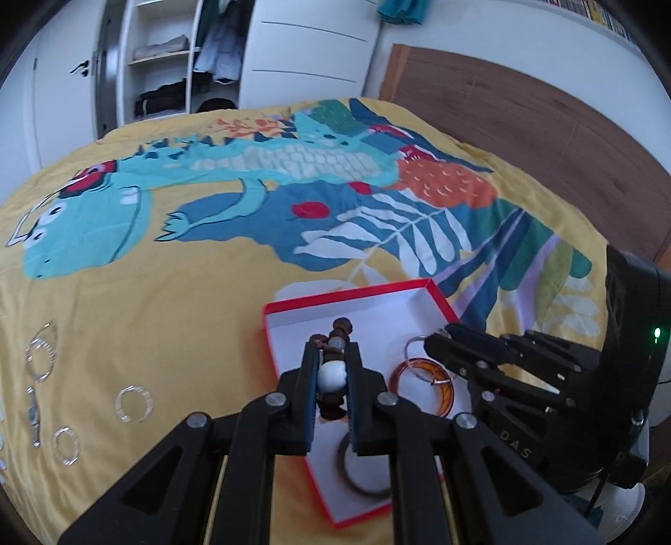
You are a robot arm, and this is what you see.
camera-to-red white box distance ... 16.4 cm
